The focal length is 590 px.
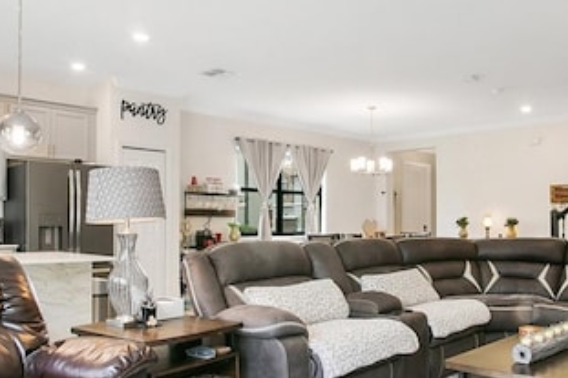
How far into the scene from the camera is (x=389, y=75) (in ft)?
19.9

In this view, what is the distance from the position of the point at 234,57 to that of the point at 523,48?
261 cm

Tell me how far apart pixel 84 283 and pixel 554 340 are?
2.78 meters

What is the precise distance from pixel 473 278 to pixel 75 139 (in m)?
4.36

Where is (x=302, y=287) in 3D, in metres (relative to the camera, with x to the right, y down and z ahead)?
(0.13, 0.63, 3.74)

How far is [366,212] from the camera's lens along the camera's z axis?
33.2ft

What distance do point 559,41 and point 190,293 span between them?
3656 millimetres

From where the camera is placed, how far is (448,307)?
4145mm

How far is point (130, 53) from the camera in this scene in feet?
18.1

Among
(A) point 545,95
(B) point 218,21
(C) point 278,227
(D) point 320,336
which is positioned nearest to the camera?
(D) point 320,336

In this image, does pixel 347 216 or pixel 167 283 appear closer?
pixel 167 283

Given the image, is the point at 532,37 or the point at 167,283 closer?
the point at 532,37

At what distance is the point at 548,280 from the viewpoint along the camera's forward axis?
16.0 ft

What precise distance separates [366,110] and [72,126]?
11.7 feet

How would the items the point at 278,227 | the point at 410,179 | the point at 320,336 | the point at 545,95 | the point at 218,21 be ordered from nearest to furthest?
the point at 320,336, the point at 218,21, the point at 545,95, the point at 278,227, the point at 410,179

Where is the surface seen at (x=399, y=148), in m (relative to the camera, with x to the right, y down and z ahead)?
(2.02, -0.70, 10.02)

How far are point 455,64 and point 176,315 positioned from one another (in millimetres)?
3739

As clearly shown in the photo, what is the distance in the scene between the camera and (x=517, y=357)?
257 centimetres

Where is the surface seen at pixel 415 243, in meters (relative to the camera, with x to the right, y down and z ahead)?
(1.17, 0.49, 5.06)

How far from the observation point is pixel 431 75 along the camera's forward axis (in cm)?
601

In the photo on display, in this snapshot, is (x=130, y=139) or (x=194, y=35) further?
(x=130, y=139)

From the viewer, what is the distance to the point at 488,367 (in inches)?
100

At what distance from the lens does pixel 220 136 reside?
813 cm
